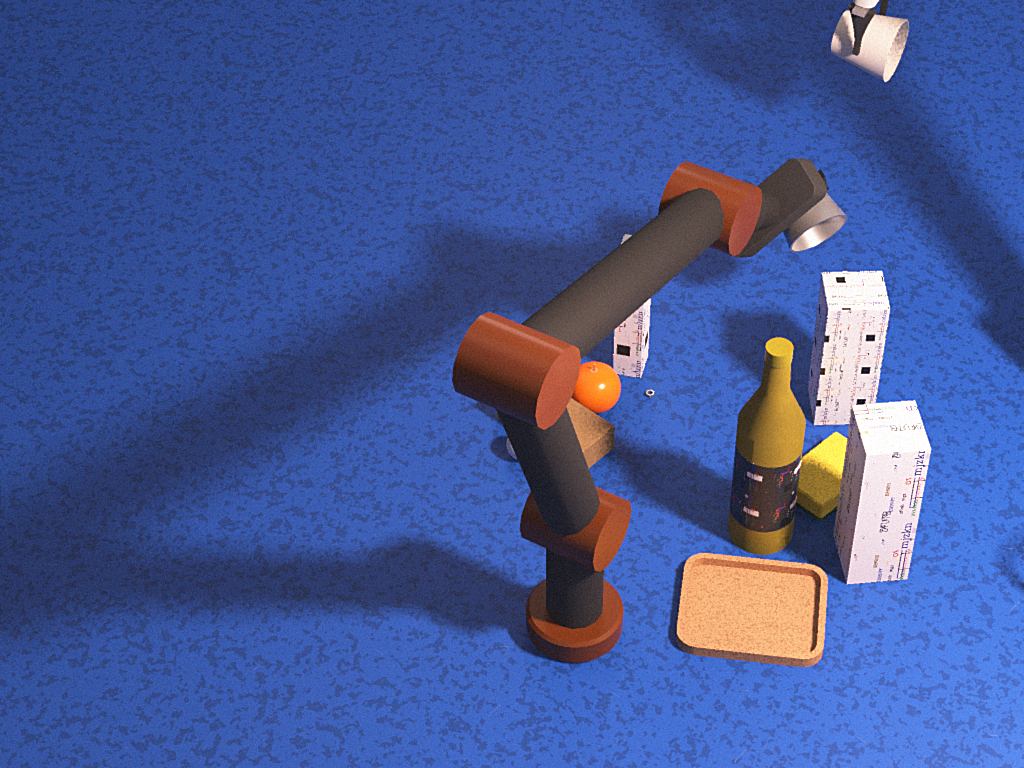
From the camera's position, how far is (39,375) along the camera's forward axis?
272.4cm

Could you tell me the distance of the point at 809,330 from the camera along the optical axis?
2.77 metres

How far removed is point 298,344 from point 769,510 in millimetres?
681

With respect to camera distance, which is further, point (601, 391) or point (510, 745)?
point (601, 391)

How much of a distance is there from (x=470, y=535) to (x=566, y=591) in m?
0.22

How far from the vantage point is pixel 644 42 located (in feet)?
10.54

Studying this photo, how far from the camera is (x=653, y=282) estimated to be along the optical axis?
221.2cm

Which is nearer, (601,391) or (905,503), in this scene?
(905,503)

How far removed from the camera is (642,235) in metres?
2.26

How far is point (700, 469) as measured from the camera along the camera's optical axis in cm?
259.4

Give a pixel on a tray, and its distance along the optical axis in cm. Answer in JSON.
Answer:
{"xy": [752, 610], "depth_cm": 243.5}

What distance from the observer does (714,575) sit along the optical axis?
2.47 metres

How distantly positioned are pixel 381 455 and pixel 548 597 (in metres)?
0.35

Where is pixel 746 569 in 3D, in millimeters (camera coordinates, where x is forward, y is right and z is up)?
(2478, 272, -215)

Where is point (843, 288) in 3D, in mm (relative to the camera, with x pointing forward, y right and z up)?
(2532, 393, 113)

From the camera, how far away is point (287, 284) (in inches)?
111.81

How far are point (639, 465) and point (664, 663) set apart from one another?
302mm

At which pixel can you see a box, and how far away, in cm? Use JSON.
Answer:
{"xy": [847, 344], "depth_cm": 254.7}
